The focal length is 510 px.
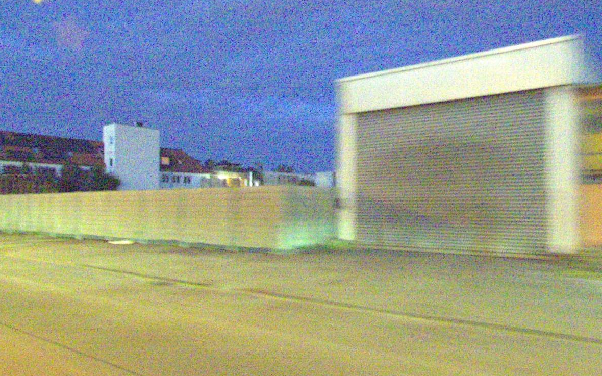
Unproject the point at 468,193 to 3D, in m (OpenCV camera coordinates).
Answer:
(4.73, 0.17, 14.73)

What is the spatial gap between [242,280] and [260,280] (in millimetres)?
506

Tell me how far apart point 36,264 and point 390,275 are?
10899 millimetres

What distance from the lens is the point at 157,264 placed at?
1474 centimetres

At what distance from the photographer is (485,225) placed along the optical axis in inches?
566

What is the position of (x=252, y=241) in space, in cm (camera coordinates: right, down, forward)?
(-154, 163, 1585)

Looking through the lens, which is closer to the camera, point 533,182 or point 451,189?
point 533,182

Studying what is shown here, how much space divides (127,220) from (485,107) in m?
13.9

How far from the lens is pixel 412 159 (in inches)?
622

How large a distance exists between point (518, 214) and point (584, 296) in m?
5.32

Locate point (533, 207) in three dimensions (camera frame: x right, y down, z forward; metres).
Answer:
(6.12, 0.50, 13.75)

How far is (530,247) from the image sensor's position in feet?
45.0

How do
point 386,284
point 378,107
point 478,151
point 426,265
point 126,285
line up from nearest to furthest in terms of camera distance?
point 386,284, point 126,285, point 426,265, point 478,151, point 378,107

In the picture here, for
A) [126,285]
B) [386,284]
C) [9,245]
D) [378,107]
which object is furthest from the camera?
[9,245]

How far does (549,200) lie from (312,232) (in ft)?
22.1

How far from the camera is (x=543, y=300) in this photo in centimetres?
855

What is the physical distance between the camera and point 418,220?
51.2ft

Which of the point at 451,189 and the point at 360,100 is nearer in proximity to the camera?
the point at 451,189

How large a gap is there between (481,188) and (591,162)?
267cm

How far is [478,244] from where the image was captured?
47.4ft

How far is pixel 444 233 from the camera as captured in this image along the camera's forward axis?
1509 cm

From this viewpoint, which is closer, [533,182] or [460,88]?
[533,182]

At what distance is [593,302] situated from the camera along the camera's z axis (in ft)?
27.7
